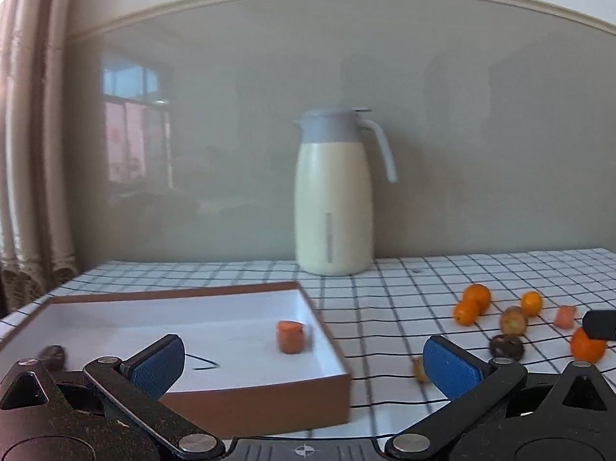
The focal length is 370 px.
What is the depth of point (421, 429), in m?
0.065
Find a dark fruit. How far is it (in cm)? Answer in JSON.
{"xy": [55, 355], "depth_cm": 29.1}
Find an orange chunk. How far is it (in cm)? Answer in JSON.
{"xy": [290, 335], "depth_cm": 36.1}
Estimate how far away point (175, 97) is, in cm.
67.1
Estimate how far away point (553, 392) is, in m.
0.069
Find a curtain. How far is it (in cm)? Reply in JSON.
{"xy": [28, 110], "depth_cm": 57.4}
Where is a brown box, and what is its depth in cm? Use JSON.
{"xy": [329, 401], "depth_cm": 24.8}
